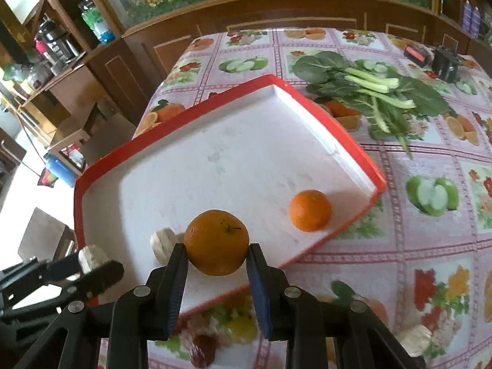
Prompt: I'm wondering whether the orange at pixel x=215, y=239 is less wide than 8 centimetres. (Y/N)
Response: Y

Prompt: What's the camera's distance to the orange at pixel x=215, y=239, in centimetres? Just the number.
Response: 10.8

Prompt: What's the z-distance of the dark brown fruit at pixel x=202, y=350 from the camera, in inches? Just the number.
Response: 5.7

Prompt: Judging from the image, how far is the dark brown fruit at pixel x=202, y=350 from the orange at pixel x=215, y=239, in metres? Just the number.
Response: 0.109

